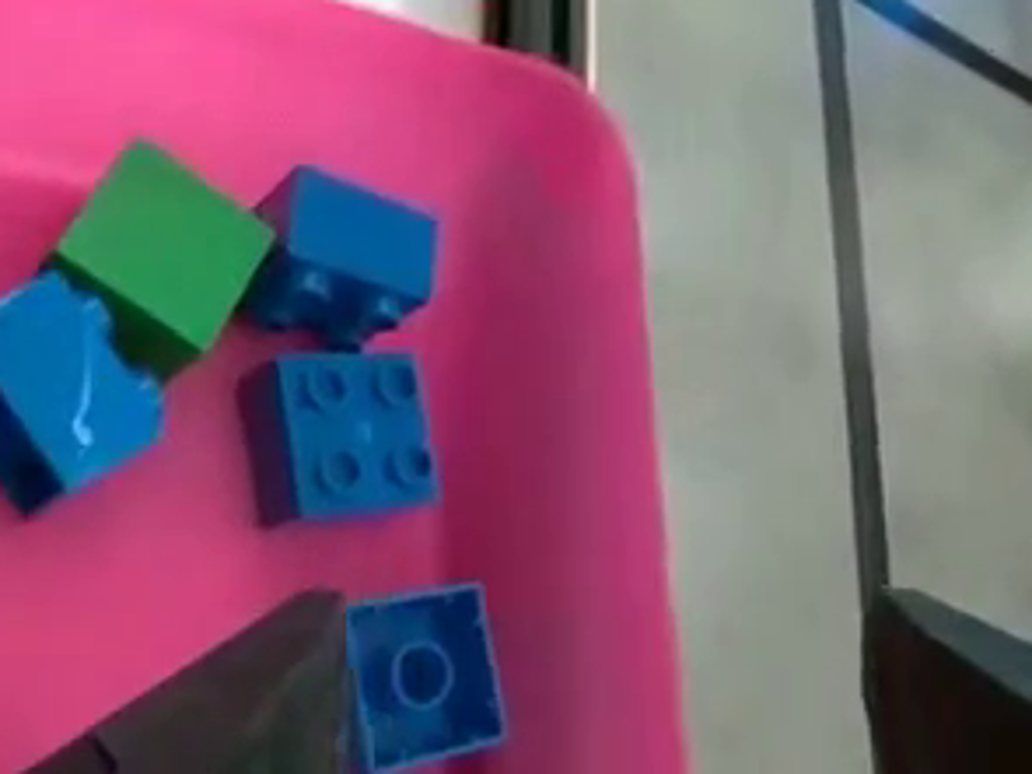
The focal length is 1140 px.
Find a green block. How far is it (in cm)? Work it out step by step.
Pixel: (162, 246)
Endpoints: (83, 212), (229, 315)
Span in the image = √((229 − 83)² + (315 − 212)²) = 179 px
Physical span ≈ 2.9 cm
Distance = focal length × physical span ÷ span in the image = 1140 × 2.9 ÷ 179 = 18.5 cm
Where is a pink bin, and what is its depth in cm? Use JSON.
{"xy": [85, 36], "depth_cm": 18.0}
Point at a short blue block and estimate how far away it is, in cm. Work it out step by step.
Pixel: (421, 646)
Endpoints: (404, 598), (431, 760)
Span in the image = √((431 − 404)² + (760 − 598)²) = 164 px
Physical span ≈ 3.2 cm
Distance = focal length × physical span ÷ span in the image = 1140 × 3.2 ÷ 164 = 22.2 cm
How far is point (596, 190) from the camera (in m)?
0.22
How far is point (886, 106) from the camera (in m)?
1.98
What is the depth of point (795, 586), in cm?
156.9
